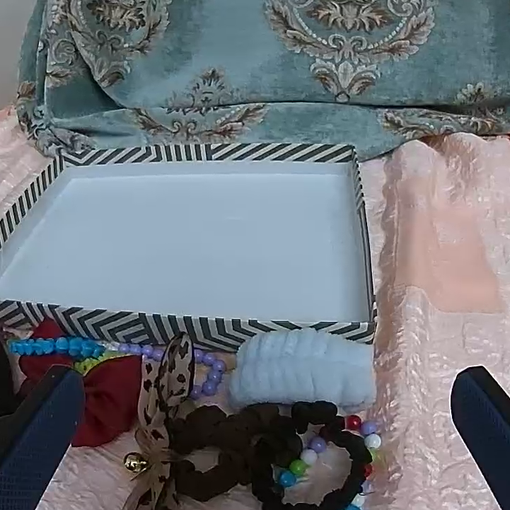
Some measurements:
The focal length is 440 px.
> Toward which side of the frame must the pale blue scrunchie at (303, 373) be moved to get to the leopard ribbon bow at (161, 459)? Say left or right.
left
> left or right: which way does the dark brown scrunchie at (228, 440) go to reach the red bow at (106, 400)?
left
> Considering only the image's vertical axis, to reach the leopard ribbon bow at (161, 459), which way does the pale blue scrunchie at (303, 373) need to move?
down
